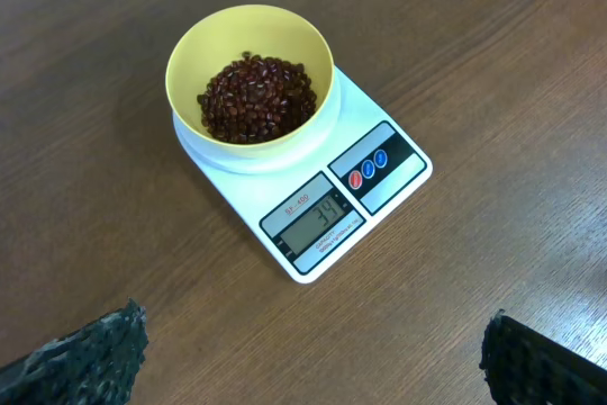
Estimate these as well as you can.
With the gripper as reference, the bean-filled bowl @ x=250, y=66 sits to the left.
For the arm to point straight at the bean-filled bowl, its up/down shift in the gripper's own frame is 4.1 cm up.
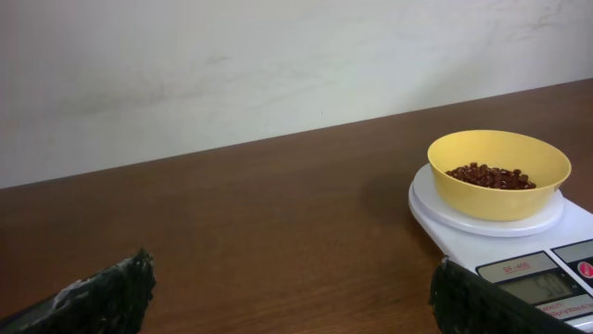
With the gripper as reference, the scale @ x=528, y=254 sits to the right.
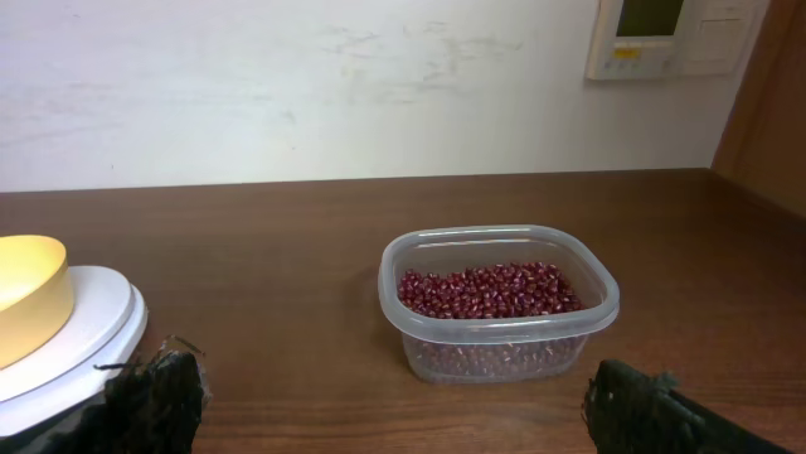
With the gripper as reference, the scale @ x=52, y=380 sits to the left.
